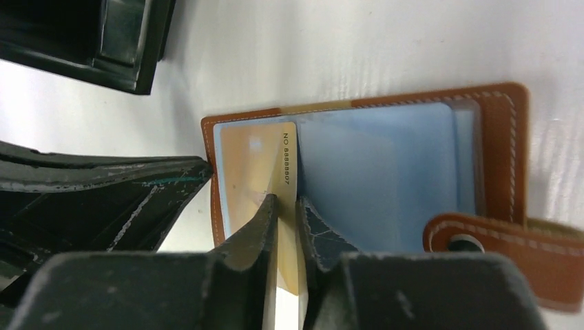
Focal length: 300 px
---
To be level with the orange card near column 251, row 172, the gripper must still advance 0.02 meters.
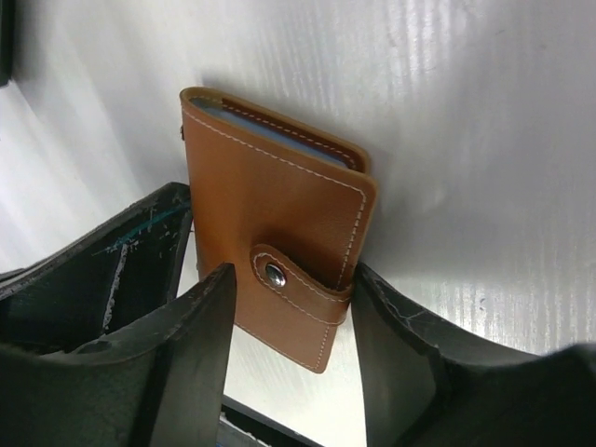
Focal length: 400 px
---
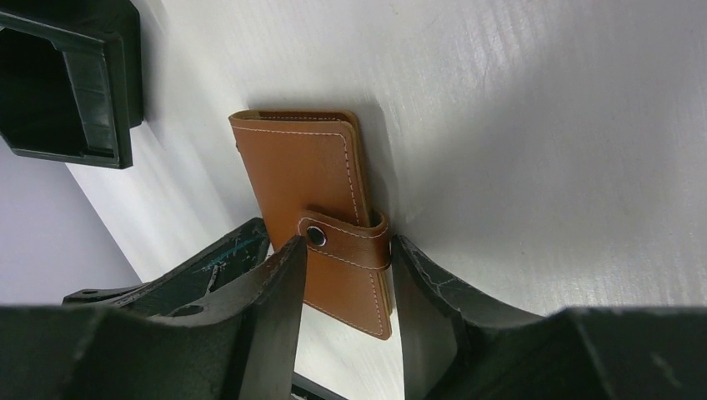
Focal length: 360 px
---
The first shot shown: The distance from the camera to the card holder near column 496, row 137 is 0.10 meters.
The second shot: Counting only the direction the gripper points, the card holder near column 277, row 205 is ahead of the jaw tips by 0.01 meters.
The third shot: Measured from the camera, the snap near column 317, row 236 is 0.16 meters away.
